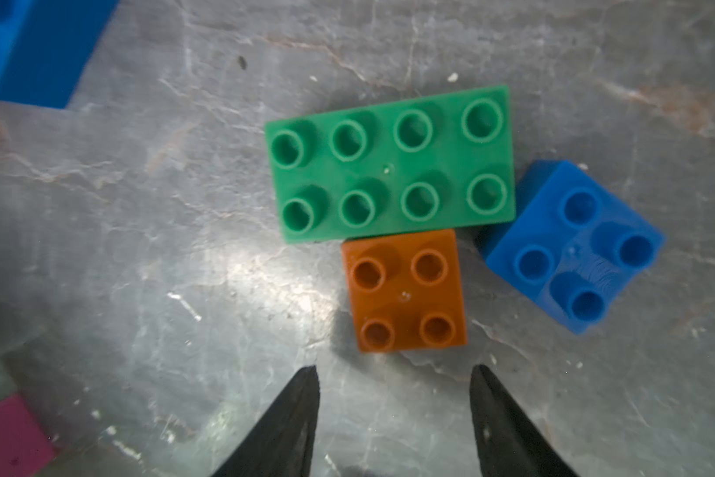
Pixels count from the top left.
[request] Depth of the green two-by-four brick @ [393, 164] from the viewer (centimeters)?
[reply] Approx. 7.5 centimeters
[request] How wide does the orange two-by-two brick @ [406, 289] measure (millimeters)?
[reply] Approx. 31 millimeters
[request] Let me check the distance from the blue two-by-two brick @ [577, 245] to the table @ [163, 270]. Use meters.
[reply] Approx. 0.139 meters
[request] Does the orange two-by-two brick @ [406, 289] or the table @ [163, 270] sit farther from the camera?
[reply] The table
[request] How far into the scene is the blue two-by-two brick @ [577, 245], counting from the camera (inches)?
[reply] Approx. 2.9 inches
